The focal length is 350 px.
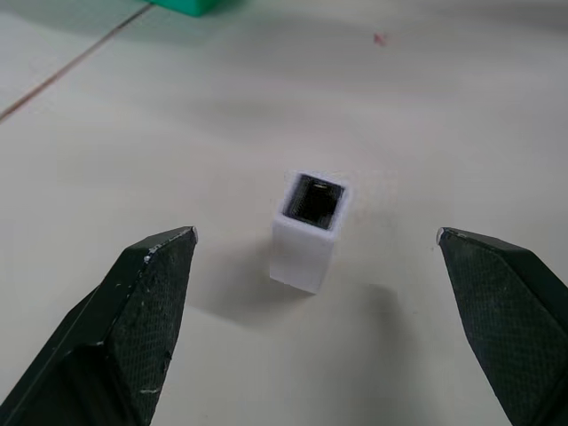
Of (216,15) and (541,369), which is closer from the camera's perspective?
(541,369)

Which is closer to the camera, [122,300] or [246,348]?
[122,300]

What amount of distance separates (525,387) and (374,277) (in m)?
0.055

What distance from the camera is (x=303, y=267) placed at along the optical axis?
10.0 centimetres

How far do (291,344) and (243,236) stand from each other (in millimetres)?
39

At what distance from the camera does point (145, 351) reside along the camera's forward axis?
6.7 centimetres

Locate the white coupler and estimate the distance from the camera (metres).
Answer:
[308,232], 0.087 metres

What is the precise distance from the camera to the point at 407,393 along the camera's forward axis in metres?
0.095

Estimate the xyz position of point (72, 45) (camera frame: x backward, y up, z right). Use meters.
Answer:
(-0.181, 0.088, -0.111)

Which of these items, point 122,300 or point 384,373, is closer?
point 122,300

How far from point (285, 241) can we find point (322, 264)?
0.040 feet

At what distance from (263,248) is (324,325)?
3.2 cm

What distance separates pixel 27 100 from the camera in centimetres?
15.6

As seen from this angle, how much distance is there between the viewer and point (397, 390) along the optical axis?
0.095 meters

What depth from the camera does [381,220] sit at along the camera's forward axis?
0.127 m

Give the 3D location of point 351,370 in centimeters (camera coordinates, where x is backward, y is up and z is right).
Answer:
(-9.8, -4.4, 1.9)

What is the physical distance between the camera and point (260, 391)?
0.093 metres

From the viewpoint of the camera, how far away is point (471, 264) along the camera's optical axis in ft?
0.282
